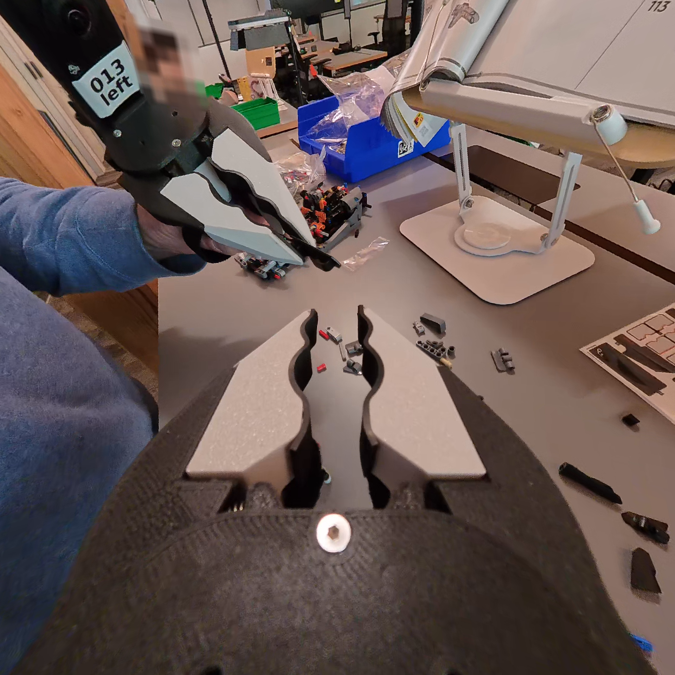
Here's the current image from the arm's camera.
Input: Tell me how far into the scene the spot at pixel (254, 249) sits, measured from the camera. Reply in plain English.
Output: The depth is 18 centimetres.
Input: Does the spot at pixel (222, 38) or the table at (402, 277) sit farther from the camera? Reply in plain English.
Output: Farther: the spot at pixel (222, 38)
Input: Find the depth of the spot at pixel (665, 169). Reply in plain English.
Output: The spot at pixel (665, 169) sits about 182 centimetres away.
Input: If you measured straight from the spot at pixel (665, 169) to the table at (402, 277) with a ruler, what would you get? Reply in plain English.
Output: About 266 centimetres apart.
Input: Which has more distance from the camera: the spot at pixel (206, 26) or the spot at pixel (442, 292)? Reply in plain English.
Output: The spot at pixel (206, 26) sits farther back.
